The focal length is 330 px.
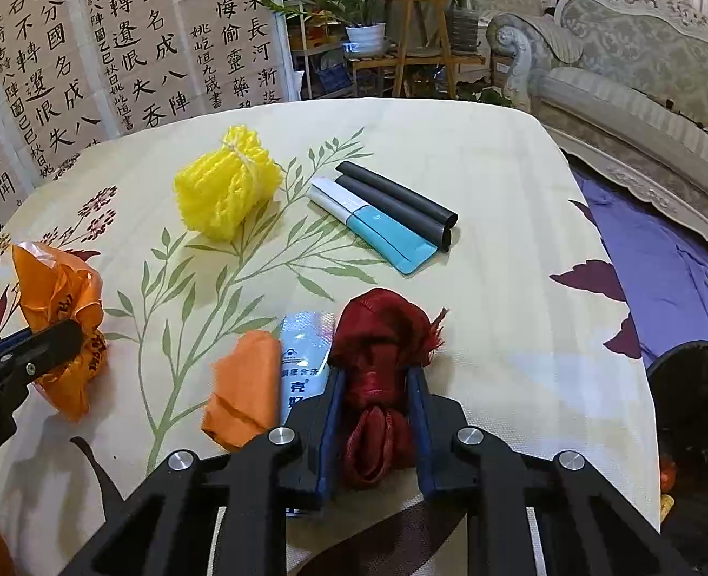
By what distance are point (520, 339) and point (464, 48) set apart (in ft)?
4.61

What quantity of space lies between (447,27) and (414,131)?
1174 millimetres

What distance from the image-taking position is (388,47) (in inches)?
41.76

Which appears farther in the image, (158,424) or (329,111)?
(329,111)

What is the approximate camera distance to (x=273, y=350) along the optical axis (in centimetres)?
12.6

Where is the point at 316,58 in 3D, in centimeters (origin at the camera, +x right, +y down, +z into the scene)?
(-18.5, -100.5, 121.2)

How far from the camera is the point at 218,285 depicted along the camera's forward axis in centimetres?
17.0

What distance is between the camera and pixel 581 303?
135mm

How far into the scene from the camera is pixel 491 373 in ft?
0.40

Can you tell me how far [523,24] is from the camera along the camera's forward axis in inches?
40.20

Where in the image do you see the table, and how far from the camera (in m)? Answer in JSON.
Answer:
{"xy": [513, 294], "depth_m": 0.145}

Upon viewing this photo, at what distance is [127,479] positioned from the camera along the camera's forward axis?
0.10 meters

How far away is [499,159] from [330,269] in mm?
161

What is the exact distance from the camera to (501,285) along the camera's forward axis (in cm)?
14.9

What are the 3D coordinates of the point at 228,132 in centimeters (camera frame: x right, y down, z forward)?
(-8.3, -10.0, 18.9)

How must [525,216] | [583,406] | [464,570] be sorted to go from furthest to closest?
[525,216]
[583,406]
[464,570]

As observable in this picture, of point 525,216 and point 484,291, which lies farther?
point 525,216

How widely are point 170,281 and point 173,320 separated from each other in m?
0.03

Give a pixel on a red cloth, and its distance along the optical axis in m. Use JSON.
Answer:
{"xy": [377, 353], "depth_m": 0.110}
